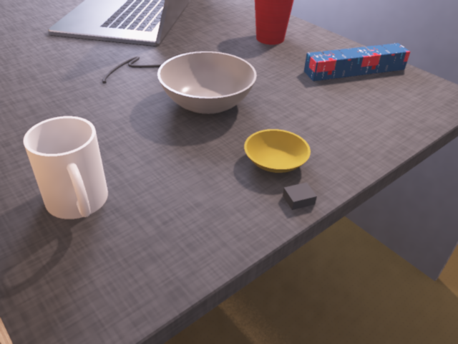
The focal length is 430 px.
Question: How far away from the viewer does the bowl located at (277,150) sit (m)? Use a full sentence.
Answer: The distance between the lens and the bowl located at (277,150) is 0.60 metres.

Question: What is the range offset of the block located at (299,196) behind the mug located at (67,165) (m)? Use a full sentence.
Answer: The camera's distance to the block located at (299,196) is greater than its distance to the mug located at (67,165) by 0.07 metres.

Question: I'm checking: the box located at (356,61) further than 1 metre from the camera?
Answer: No.

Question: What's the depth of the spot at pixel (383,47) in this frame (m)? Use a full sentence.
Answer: From the viewpoint of this photo, the spot at pixel (383,47) is 0.80 metres away.

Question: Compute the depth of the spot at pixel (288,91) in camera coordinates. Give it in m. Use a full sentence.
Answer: The spot at pixel (288,91) lies at roughly 0.73 metres from the camera.

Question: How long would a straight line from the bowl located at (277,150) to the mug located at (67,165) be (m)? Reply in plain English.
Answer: Straight-line distance, the bowl located at (277,150) to the mug located at (67,165): 0.28 metres.

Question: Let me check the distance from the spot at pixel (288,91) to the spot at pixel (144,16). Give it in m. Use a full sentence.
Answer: Measured point to point, the spot at pixel (288,91) and the spot at pixel (144,16) are 0.41 metres apart.

